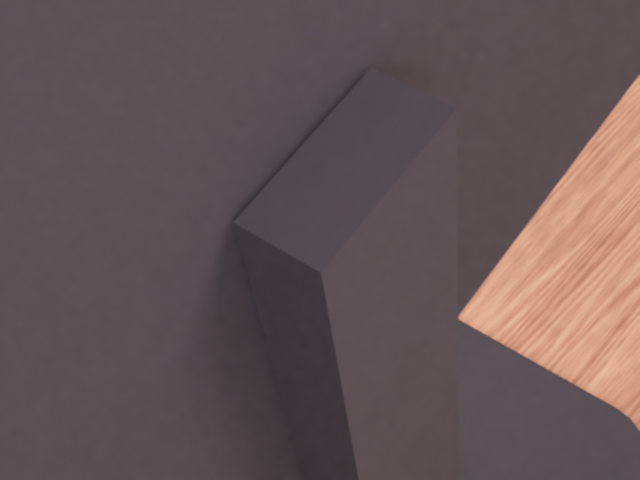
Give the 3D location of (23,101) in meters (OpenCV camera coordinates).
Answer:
(-0.049, -0.023, 0.199)

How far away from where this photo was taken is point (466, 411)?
0.538 metres

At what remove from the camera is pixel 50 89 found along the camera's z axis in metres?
0.204

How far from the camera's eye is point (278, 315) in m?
0.302

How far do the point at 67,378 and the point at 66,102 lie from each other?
0.223 feet

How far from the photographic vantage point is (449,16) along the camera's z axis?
1.072ft

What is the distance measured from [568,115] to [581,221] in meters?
0.146

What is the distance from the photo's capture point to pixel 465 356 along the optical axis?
55.4 centimetres

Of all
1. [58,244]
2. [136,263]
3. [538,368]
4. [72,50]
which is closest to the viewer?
[72,50]

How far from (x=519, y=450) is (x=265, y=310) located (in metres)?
0.253

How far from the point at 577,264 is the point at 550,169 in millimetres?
121

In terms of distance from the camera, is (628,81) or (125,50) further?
(628,81)

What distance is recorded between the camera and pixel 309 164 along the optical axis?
0.929 ft

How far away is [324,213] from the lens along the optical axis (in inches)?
10.82

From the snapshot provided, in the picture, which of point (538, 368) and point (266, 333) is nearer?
point (266, 333)

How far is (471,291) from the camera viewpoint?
1.526 ft

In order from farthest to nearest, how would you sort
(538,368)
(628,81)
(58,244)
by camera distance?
1. (538,368)
2. (628,81)
3. (58,244)

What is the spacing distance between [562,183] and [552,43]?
0.214 m

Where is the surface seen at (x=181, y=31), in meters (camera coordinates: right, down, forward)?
(-0.026, -0.039, 0.227)

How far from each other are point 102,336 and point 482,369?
1.051ft

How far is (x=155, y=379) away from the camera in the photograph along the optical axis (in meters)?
0.283

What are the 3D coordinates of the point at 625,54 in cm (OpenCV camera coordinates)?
(12.4, -7.5, 49.0)

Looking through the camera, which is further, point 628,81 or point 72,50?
point 628,81
